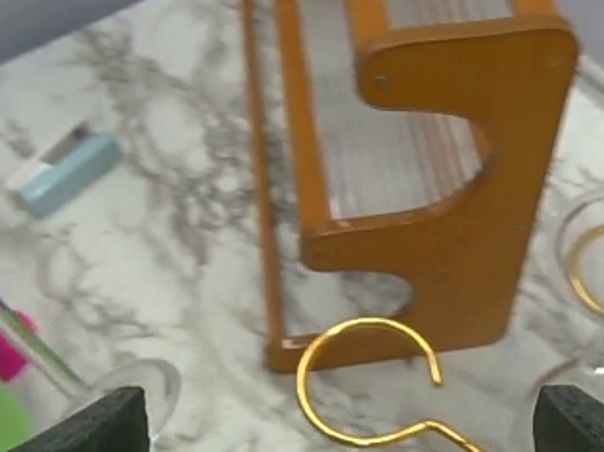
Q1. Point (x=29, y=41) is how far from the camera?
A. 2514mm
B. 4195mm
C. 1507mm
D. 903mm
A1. D.

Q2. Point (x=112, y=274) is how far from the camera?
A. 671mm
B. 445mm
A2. A.

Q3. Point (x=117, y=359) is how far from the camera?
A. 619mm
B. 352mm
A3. A.

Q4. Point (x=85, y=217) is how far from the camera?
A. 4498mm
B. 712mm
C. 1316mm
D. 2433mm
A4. B.

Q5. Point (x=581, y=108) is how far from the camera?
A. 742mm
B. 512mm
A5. A.

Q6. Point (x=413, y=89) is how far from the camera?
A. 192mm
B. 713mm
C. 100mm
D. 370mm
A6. D.

